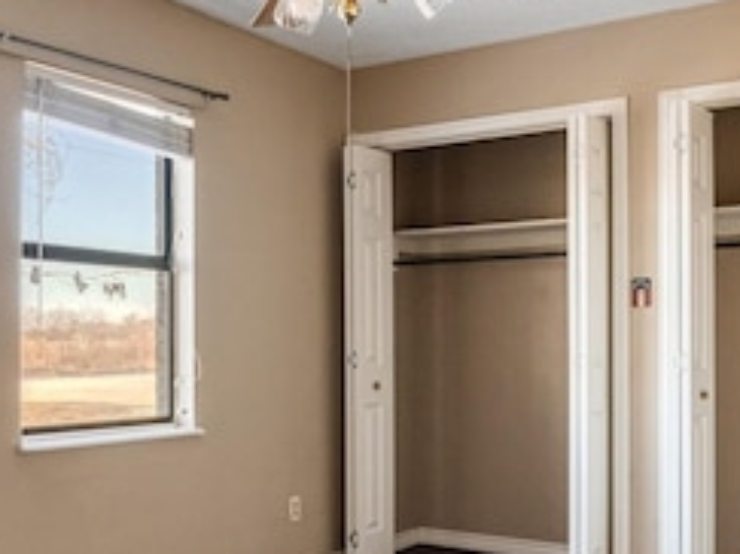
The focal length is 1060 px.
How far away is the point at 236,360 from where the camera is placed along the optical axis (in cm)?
496

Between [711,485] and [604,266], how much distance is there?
1095 mm

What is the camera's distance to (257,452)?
16.6 ft

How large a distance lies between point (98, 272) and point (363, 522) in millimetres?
2114

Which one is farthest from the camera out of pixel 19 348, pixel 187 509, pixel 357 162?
pixel 357 162

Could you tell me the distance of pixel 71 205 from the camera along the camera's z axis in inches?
165

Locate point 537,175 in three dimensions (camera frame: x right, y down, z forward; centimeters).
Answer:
(93, -57, 627)

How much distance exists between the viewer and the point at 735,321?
5616 mm

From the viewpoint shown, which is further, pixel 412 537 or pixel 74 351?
pixel 412 537

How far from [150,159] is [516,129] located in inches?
72.8

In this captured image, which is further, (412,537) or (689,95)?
(412,537)

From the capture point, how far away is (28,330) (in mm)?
3935

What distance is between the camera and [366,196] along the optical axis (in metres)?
5.65

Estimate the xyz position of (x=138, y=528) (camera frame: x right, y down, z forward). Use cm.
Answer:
(-98, 106, 433)

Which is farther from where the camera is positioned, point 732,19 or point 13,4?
point 732,19

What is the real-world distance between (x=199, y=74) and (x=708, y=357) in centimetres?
261

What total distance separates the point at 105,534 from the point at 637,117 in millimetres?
3045

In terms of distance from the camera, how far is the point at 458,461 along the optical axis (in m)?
6.39

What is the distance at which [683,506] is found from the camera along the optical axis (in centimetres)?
472

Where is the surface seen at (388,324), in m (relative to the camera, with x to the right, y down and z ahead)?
(0.08, 0.26, 5.79)

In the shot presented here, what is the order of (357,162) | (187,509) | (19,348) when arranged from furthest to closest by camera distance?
(357,162), (187,509), (19,348)

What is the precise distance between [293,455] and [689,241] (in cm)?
211

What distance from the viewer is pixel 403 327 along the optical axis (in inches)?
254
